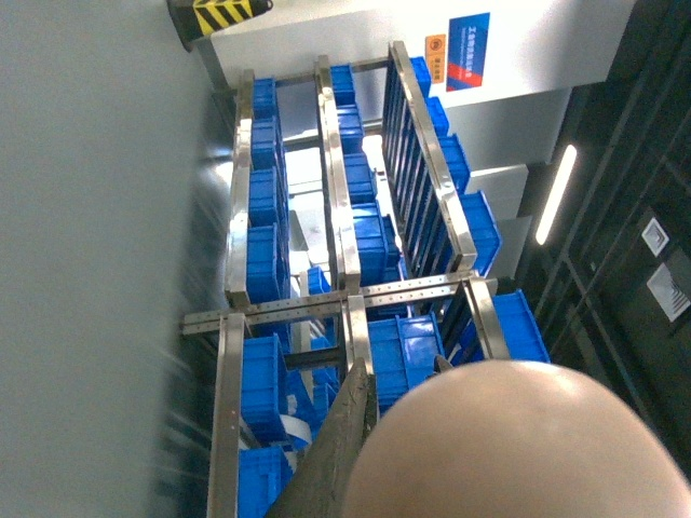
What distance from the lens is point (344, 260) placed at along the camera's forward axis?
2041 millimetres

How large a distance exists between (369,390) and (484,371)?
1.13 inches

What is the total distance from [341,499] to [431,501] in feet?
0.048

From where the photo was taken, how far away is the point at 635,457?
66mm

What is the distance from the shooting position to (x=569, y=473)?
0.065m

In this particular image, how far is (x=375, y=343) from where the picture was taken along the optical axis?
1.862 metres

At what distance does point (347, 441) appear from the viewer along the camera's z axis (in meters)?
0.081

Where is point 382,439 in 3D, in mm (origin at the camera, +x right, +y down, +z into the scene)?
(5, 32, 81)

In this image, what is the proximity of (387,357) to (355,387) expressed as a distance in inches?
68.98

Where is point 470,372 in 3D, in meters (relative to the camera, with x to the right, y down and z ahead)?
(0.022, 0.021, 0.084)

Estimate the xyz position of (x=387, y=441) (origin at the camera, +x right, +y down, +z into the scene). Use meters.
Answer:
(0.006, 0.032, 0.080)

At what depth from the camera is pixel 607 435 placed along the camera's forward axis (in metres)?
0.068

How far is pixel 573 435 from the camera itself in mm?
69

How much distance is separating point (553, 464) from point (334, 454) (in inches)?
1.40

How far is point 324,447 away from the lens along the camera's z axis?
0.078 meters

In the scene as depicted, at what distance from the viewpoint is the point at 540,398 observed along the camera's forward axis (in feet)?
0.249
